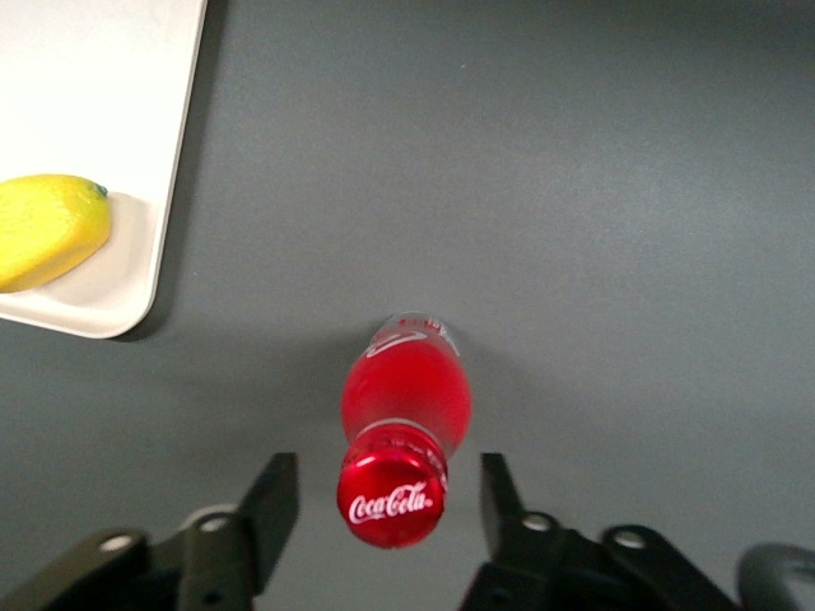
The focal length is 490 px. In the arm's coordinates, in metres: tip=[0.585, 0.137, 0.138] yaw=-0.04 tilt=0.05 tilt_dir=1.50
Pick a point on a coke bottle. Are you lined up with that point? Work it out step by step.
Coke bottle: at (405, 421)
Spot straight below the gripper: (382, 474)
Offset right in the picture: about 0.008 m
Offset up in the picture: about 0.022 m
Picture right, in the arm's axes = (cos(yaw), sin(yaw)) = (cos(-0.04), sin(-0.04)) = (0.999, -0.040)
Picture up, in the arm's axes = (-sin(yaw), cos(yaw)) = (0.040, 0.999)
Move = offset right * picture right + offset up * picture up = 0.008 * (0.999, -0.040) + 0.022 * (0.040, 0.999) = (0.009, 0.022) m
New position = tip + move = (0.585, 0.137) + (0.009, 0.022) = (0.594, 0.159) m
Length of the move = sqrt(0.009^2 + 0.022^2) = 0.024 m
Lined up (within 0.02 m)? 0.024 >= 0.02, so no
